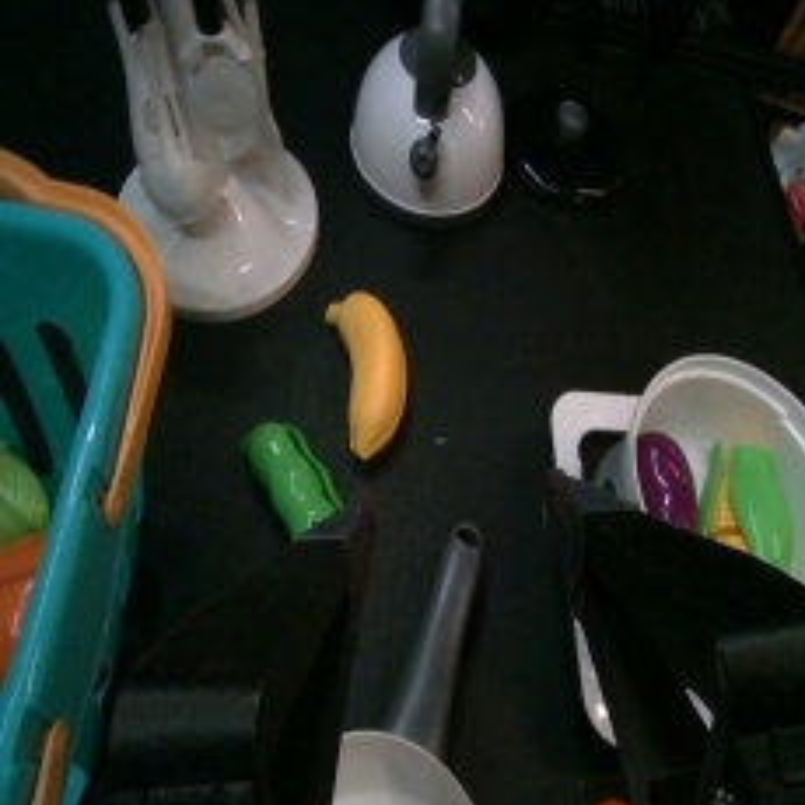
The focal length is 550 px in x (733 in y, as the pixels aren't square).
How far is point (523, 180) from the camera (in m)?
0.409
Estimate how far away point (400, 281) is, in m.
0.358
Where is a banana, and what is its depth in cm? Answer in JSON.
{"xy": [365, 369], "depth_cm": 29.8}
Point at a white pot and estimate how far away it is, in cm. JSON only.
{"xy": [782, 477], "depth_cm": 27.6}
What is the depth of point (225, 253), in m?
0.322
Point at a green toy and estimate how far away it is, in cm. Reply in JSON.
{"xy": [292, 477], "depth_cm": 26.7}
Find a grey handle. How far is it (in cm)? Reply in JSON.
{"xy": [435, 635], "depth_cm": 26.1}
